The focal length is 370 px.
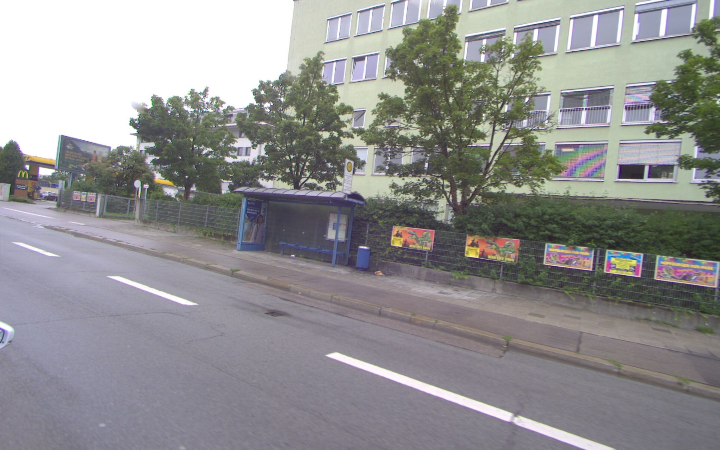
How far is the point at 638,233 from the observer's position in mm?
9984

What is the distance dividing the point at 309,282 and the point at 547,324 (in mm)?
5926

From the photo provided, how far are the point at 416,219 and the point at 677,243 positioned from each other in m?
7.34

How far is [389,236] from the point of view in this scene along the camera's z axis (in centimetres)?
1375

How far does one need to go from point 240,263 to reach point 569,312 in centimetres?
1004

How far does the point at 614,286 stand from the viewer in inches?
397

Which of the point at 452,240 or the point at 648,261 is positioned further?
the point at 452,240

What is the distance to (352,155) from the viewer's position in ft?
62.4

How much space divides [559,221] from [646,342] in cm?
424

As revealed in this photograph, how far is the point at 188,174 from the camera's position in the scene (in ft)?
66.1

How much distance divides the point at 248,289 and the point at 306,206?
7453mm

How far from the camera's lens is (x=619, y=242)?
10157mm

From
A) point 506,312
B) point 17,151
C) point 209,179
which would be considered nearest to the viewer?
point 506,312

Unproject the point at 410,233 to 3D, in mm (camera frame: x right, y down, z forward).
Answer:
(1711, -55, 13069)

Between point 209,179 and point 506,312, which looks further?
point 209,179

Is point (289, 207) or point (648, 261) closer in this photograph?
point (648, 261)

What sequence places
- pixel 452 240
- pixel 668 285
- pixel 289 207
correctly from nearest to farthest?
pixel 668 285, pixel 452 240, pixel 289 207

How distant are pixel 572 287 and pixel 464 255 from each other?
3.26 metres

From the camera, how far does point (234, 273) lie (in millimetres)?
10636

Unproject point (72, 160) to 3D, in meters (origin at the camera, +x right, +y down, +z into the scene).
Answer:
(-24.80, -6.16, 31.75)

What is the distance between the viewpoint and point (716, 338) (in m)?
8.42

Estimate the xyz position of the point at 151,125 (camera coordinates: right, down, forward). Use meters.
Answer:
(-10.82, -5.43, 19.07)

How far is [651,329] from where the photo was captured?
8.57 m
